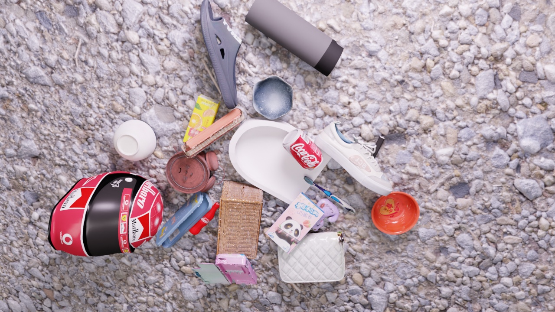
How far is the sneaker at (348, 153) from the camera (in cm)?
103.3
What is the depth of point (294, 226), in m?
1.088
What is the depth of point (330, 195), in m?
1.105
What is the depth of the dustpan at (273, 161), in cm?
107.7
